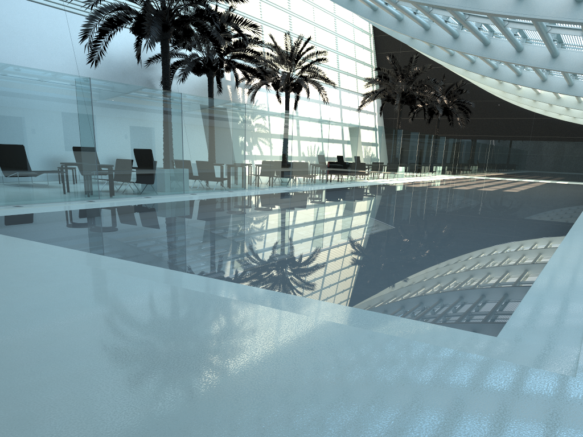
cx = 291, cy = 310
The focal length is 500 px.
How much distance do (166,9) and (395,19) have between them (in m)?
7.07

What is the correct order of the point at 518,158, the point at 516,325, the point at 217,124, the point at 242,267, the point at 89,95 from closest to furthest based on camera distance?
the point at 516,325 → the point at 242,267 → the point at 89,95 → the point at 217,124 → the point at 518,158

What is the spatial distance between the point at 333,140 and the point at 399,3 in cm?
817

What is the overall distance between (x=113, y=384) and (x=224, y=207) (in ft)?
30.7

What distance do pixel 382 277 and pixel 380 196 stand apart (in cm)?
1164

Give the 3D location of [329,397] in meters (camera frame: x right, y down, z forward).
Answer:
(0.20, 0.46, 2.66)

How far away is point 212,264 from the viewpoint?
5.80 metres

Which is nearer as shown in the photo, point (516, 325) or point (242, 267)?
point (516, 325)

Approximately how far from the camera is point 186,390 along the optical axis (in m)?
2.68

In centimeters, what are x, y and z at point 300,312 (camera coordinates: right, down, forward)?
(8, 2, 412)

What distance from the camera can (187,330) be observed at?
3560 mm

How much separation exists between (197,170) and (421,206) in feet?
21.1

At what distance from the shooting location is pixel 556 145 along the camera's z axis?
1347 inches

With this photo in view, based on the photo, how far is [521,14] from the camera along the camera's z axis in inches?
348

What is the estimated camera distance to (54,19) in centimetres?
1709

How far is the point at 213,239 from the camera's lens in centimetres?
741

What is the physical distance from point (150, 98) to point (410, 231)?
7694 millimetres

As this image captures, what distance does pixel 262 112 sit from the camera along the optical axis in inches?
646

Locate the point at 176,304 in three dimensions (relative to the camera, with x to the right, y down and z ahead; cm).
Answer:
(-96, -6, 415)

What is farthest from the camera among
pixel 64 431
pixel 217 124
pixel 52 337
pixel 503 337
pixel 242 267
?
pixel 217 124

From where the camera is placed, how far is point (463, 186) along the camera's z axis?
24.1 meters

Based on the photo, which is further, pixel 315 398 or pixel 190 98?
pixel 190 98

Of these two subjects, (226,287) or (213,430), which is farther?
(226,287)
